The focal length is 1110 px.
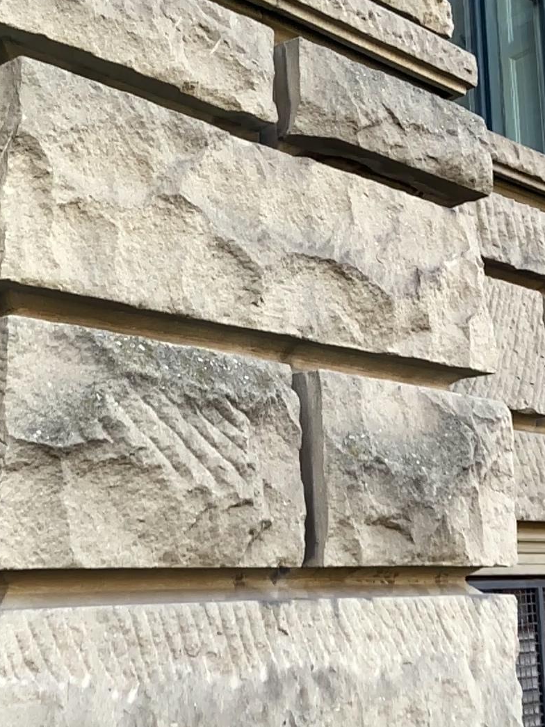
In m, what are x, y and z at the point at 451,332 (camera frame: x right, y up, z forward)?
(0.46, 0.08, 2.84)

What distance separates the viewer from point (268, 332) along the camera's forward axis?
244 centimetres

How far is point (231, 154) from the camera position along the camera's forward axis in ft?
7.99

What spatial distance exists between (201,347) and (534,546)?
180 cm

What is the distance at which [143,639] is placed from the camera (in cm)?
207

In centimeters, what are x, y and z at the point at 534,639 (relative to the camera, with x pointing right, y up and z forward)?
(76, -80, 325)

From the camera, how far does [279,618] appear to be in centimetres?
231

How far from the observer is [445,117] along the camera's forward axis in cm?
304

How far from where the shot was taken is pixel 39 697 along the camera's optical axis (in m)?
1.87

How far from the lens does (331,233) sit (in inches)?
103

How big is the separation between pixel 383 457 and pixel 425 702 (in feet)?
1.84

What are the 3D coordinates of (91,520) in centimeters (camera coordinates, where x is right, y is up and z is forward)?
(-32, -28, 196)

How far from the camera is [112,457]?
2.00 meters

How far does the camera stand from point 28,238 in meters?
2.03

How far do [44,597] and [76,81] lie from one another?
3.23ft
